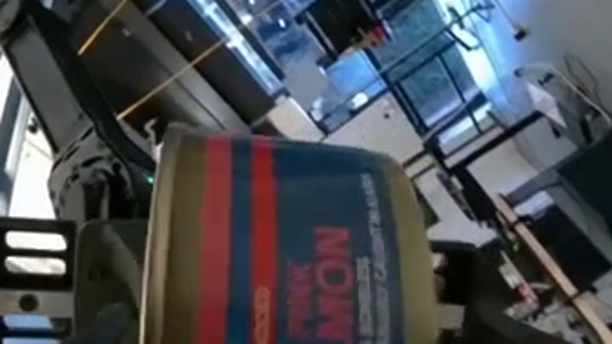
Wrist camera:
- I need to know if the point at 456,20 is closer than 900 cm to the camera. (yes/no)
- Yes
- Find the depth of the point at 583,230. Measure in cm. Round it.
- Approx. 365 cm
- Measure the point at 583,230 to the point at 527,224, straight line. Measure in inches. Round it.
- Approx. 13 in
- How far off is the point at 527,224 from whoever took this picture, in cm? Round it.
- Approx. 386 cm
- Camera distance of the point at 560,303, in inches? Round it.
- Approx. 138 in
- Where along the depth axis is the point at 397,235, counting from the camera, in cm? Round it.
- Approx. 11 cm
